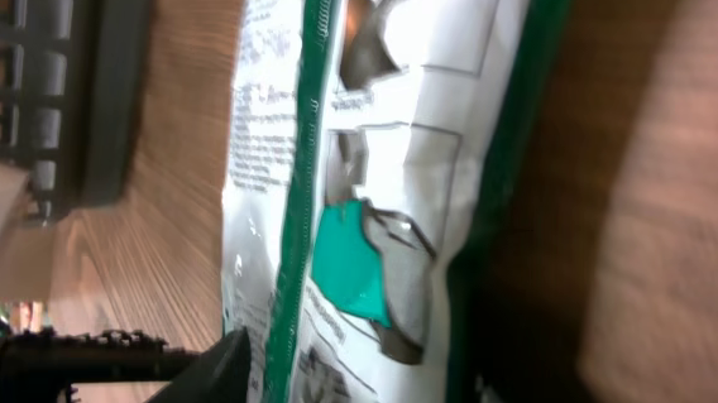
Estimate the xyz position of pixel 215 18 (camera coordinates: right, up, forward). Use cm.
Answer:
(-7.1, 9.1, 20.1)

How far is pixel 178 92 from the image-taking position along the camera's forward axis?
0.766 feet

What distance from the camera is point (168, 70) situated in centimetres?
24.7

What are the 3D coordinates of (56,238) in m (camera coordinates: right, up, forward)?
(-0.426, -0.052, 0.560)

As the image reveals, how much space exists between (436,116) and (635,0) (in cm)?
4.4

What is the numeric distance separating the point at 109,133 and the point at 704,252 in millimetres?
337

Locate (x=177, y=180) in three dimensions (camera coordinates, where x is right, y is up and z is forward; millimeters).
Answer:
(-103, 12, 230)

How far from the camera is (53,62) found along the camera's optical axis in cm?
25.3

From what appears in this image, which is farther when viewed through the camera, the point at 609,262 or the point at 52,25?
the point at 52,25

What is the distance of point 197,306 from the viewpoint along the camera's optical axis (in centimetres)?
20.6

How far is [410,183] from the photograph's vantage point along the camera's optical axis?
0.234 feet

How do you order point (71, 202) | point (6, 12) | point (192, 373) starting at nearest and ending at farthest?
point (192, 373), point (6, 12), point (71, 202)

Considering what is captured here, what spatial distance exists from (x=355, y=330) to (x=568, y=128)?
58 mm

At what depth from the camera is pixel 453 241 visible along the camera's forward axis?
0.07 meters

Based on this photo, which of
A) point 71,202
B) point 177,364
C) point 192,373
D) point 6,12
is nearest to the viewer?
point 192,373

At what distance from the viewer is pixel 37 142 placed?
0.26 meters

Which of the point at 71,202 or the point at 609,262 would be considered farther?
the point at 71,202

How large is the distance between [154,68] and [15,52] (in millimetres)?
78

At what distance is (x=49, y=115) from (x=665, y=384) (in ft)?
1.08

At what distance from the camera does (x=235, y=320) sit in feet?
0.45

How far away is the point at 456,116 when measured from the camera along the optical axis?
67mm
